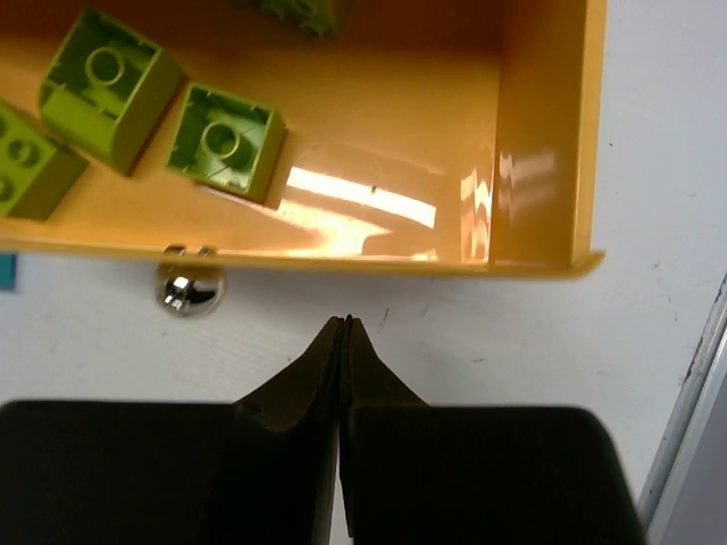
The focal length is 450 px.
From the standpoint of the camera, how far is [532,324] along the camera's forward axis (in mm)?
273

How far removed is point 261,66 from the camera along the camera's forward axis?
0.17 metres

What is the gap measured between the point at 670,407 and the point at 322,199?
10.00 inches

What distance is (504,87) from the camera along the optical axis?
16.3 centimetres

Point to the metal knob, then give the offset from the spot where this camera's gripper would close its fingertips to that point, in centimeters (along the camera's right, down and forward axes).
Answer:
(187,287), offset (-4.8, -1.4, -1.3)

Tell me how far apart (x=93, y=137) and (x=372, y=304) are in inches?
6.70

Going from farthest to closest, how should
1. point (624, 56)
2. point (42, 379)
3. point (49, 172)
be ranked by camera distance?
point (42, 379) > point (624, 56) > point (49, 172)

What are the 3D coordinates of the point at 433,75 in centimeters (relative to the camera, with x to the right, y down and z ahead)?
(2.7, -7.9, 17.1)

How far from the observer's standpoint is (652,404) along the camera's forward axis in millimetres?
273

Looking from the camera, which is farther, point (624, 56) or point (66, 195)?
point (624, 56)

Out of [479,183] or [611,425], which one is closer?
[479,183]

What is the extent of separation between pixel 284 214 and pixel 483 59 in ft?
0.32

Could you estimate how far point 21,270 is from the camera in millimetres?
285

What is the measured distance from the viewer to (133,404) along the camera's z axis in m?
0.03

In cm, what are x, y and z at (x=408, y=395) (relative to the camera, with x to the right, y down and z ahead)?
(0.9, 2.2, 8.5)

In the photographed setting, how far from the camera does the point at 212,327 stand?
28.1 centimetres

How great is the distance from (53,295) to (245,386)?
0.14 metres

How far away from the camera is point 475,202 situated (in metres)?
0.17
